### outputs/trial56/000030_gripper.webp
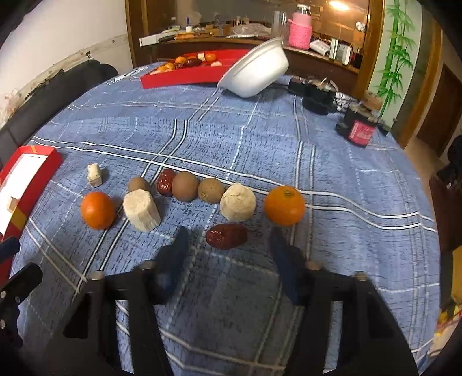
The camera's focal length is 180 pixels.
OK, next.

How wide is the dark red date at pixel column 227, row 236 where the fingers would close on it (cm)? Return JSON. {"estimate_cm": 2}
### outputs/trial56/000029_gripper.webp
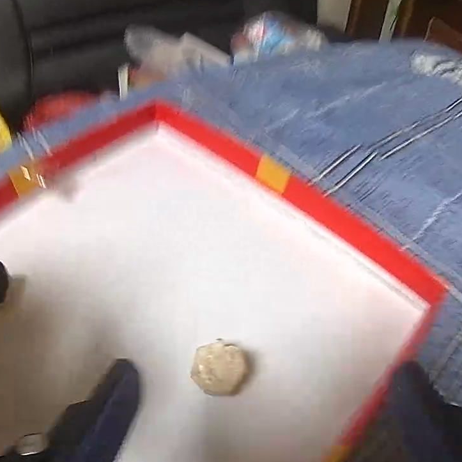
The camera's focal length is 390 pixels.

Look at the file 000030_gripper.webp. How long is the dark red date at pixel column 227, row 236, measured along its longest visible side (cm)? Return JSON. {"estimate_cm": 3}
